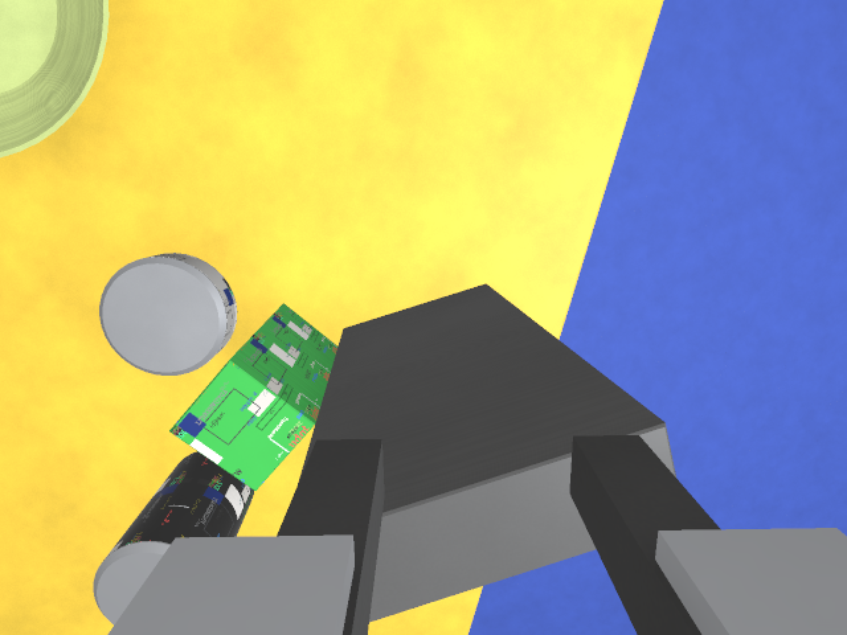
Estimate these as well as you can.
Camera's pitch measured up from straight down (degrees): 14°
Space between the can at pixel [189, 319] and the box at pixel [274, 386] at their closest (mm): 13 mm
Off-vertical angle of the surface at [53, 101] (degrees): 59°
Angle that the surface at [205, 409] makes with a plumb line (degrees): 90°
